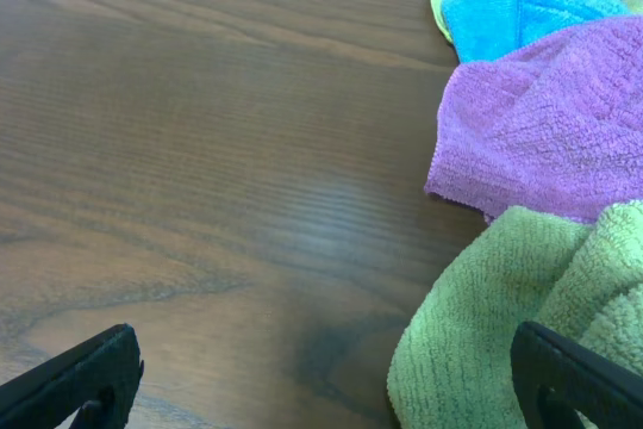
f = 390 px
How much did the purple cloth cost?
The photo can't show what the purple cloth cost.
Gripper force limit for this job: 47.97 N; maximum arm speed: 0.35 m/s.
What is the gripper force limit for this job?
47.97 N
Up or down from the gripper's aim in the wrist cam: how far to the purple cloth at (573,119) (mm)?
35 millimetres up.
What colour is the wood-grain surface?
Dark brown
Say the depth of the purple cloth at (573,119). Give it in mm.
185 millimetres.
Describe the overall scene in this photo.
Several soft, fuzzy cloths in different colours lie along the right side of a dark wood-grain surface. The left and middle of the surface are clear. Two dark gripper fingers reach in from the lower left and lower right edges.
